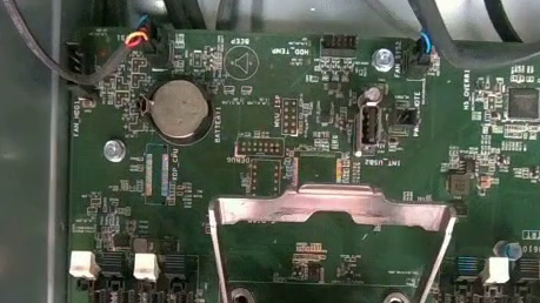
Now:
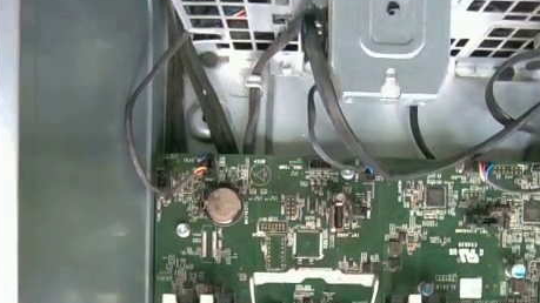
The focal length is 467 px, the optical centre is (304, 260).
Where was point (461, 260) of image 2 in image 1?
out of view
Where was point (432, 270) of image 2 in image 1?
[516, 222]
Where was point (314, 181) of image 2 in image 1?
[329, 75]
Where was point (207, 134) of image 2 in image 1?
[161, 7]
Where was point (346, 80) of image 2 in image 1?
out of view
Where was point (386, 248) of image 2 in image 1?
[443, 184]
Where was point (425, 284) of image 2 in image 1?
[507, 244]
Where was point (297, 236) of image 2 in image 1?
[299, 163]
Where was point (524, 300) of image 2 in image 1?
out of view
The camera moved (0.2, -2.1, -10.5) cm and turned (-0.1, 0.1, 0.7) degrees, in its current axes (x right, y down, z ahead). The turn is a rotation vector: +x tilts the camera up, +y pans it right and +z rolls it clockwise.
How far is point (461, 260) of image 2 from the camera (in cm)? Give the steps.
In image 1: out of view, so can't triangulate
Depth by eye: about 27.5 cm
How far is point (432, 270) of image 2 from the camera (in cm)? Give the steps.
In image 1: (516, 222)
Lens distortion: small
With the camera's turn undone = (516, 222) rotated by (0.1, -0.1, -0.7) degrees = (515, 219)
Disparity in x = 515 - 432 = 83 px
Pixels from centre = 515 - 304 = 211 px
Depth = (focal length * move right - pixels from centre * move ahead) / disparity = (467 * 0.2 - 211 * (-10.5)) / 83 = (93.4 - (-2215.5)) / 83 = 2308.9 / 83 = 27.8 cm
